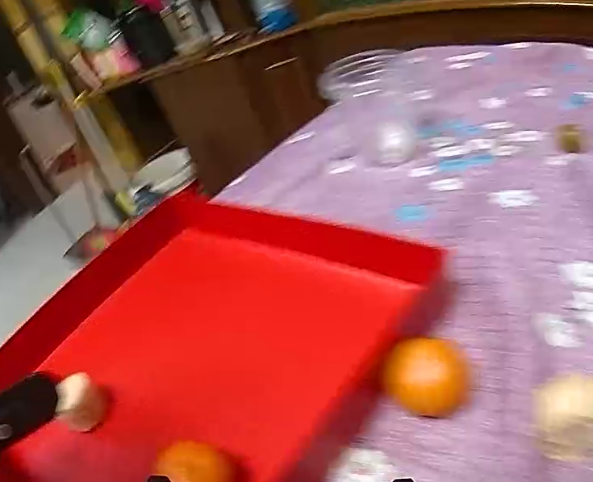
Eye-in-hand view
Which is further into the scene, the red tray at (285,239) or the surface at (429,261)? the red tray at (285,239)
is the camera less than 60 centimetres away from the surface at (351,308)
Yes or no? yes
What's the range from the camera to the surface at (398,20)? 127.7 centimetres
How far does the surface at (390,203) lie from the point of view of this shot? 36.8 centimetres
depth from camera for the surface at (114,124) 205.1 centimetres
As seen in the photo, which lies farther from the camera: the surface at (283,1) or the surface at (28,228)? the surface at (28,228)
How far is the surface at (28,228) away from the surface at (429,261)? 355.7 centimetres
